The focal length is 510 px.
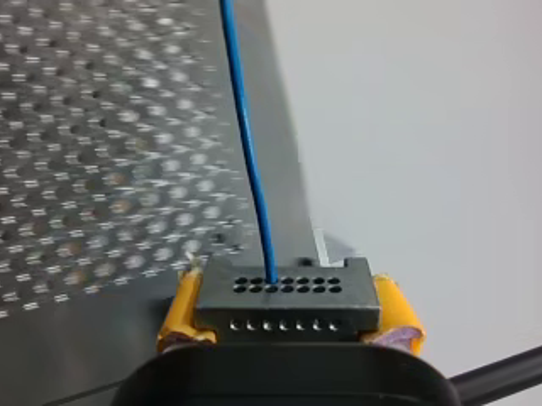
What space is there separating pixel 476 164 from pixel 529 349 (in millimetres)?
173

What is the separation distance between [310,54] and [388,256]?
6.68 inches

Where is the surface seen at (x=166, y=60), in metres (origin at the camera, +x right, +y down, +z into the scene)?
(-0.074, -0.101, 0.366)

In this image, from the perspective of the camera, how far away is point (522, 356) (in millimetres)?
447

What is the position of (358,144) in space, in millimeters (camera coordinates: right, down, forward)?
(68, -46, 400)

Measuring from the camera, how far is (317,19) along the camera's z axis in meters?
0.387

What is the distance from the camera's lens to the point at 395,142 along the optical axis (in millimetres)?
406

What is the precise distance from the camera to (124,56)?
361 millimetres

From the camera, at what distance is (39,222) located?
350mm

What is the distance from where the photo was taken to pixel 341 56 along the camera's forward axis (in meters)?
0.393

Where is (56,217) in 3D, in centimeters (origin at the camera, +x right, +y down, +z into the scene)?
(-14.6, 1.0, 35.2)

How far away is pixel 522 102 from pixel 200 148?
10.57 inches

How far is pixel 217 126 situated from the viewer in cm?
37.0

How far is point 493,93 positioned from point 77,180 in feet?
1.084

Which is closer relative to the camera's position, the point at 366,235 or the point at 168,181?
the point at 168,181

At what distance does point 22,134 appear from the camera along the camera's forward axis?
0.350 meters

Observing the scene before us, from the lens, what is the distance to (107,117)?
0.359m

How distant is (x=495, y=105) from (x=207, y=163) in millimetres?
241

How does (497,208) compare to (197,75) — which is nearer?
(197,75)

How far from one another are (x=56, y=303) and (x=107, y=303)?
0.109ft
